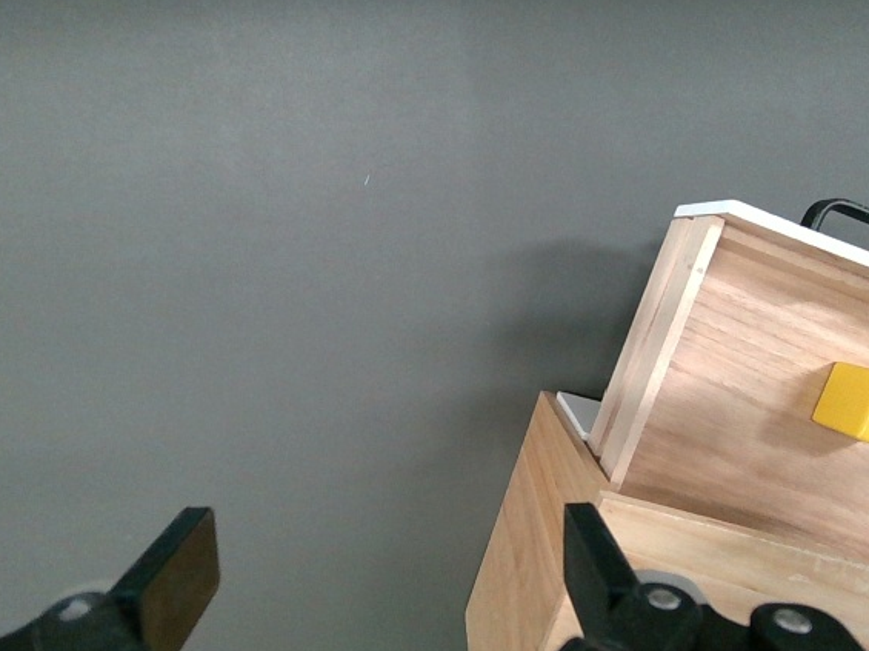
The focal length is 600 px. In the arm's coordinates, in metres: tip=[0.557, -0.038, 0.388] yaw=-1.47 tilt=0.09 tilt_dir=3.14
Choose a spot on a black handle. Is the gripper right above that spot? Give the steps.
Black handle: pixel (848, 208)
Where the gripper would land: (424, 308)
Offset right in the image ≈ 0.295 m
Offset up in the image ≈ 0.088 m
Image right, in the arm's axes = (cos(yaw), sin(yaw)) = (cos(-1.47), sin(-1.47)) = (0.101, -0.995)
Image up, in the arm's axes = (-sin(yaw), cos(yaw)) = (0.995, 0.101)
Move = offset right × image right + offset up × image up = 0.295 × (0.101, -0.995) + 0.088 × (0.995, 0.101) = (0.117, -0.285) m
Goal = tip + move = (0.557, -0.038) + (0.117, -0.285) = (0.674, -0.323) m
Distance to move = √(0.117² + (-0.285)²) = 0.308 m
Lined up (within 0.02 m)? 0.308 ≥ 0.02, so no
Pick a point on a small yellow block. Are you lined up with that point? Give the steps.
Small yellow block: pixel (865, 403)
Where the gripper would land: (424, 308)
Offset right in the image ≈ 0.306 m
Offset up in the image ≈ -0.045 m
Image right, in the arm's axes = (cos(yaw), sin(yaw)) = (cos(-1.47), sin(-1.47)) = (0.101, -0.995)
Image up, in the arm's axes = (-sin(yaw), cos(yaw)) = (0.995, 0.101)
Move = offset right × image right + offset up × image up = 0.306 × (0.101, -0.995) + (-0.045) × (0.995, 0.101) = (-0.014, -0.309) m
Goal = tip + move = (0.557, -0.038) + (-0.014, -0.309) = (0.543, -0.347) m
Distance to move = √((-0.014)² + (-0.309)²) = 0.309 m
Lined up (within 0.02 m)? 0.309 ≥ 0.02, so no
